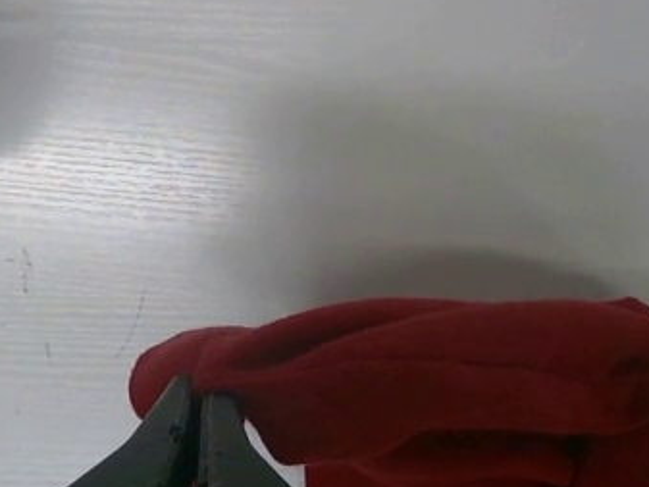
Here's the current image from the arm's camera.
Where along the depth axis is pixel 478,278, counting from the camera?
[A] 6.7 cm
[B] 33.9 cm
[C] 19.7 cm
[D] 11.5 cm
[B]
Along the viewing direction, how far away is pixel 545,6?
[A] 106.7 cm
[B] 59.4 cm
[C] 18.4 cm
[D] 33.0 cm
[D]
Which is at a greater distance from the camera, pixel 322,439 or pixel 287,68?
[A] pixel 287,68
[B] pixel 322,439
[A]
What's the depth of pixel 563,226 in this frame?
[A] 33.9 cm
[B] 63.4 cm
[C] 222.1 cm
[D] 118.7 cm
[A]
